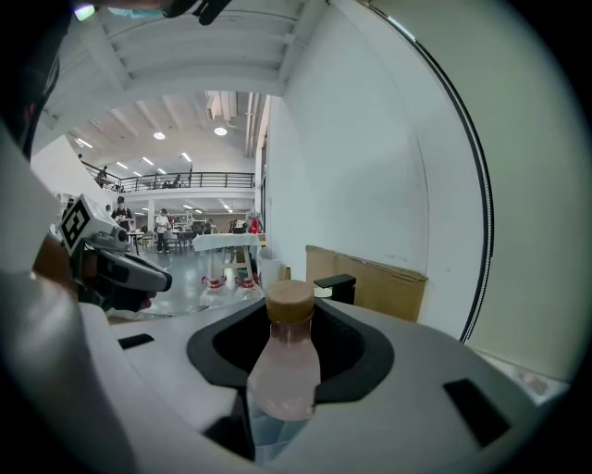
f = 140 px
**Find the depth of the tan cap @ <289, 301>.**
8.1 centimetres

**From this vantage point, how far off is the spot at <285, 186>?**
129.2 centimetres

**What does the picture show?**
A fisheye wrist-camera view of a bottle with a tan cap close to a gripper, with a large, bright indoor workspace and people in the background.

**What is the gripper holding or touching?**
It appears to be holding a clear, pinkish bottle with a tan cap.

**what is distance of the spot at <247, 198> to the camera**
614.0 centimetres

**I want to know how far the spot at <336, 279> is from the camera.**
32.8 centimetres

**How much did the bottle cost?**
Can't tell from the photo.

